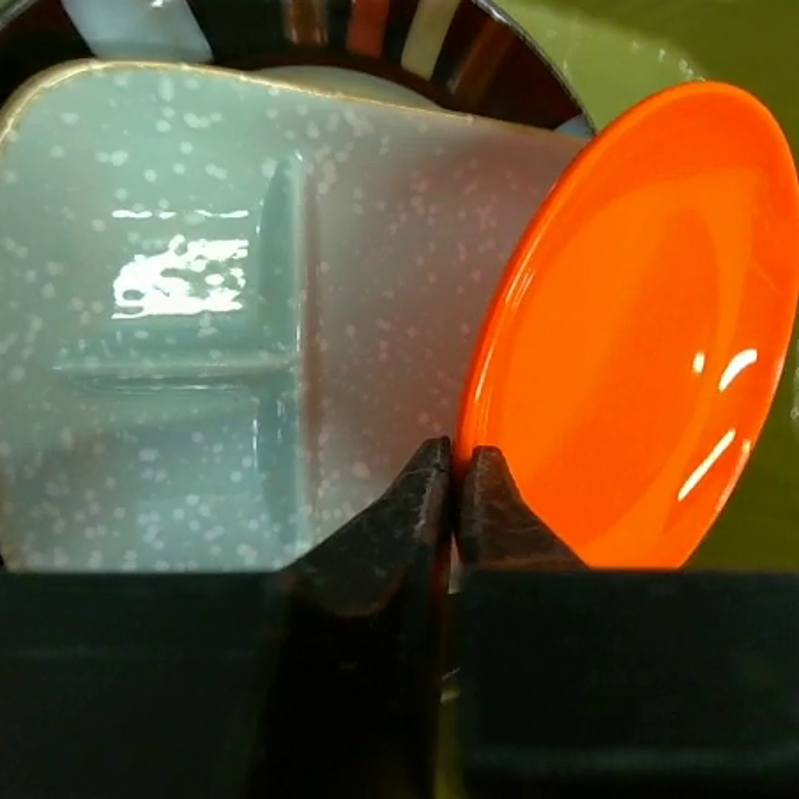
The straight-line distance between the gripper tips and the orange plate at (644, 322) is 7.5 cm.
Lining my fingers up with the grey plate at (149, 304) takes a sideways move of 7.5 cm to the left.
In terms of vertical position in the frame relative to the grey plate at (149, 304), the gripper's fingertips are further down.
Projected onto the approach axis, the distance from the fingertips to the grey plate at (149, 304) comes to 3.4 cm.
